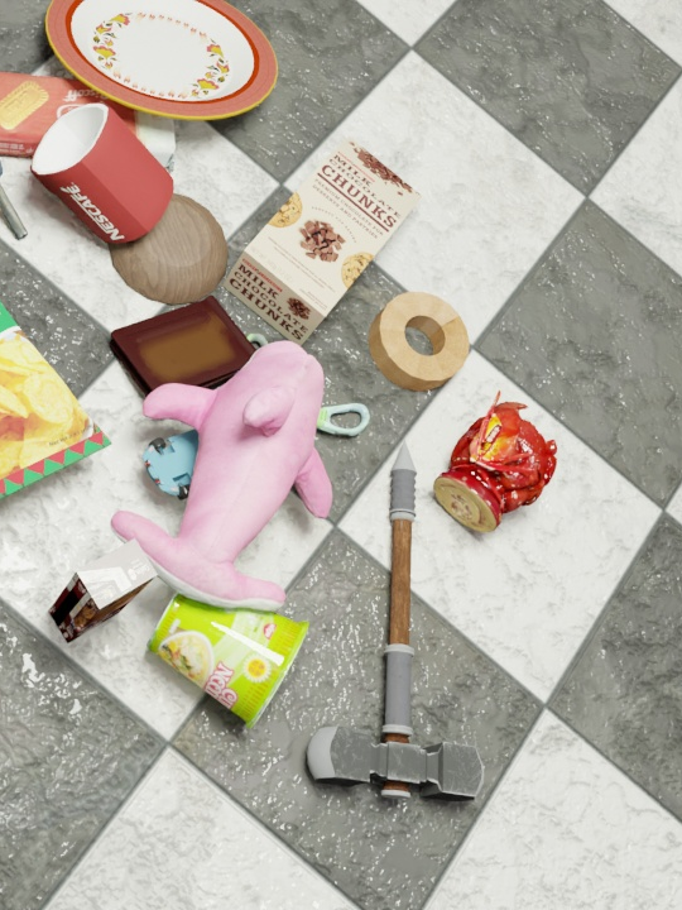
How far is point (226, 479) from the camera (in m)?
0.879
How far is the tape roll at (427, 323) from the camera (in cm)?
112.2
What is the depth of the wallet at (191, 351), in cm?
104.7
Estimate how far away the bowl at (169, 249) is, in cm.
108.4
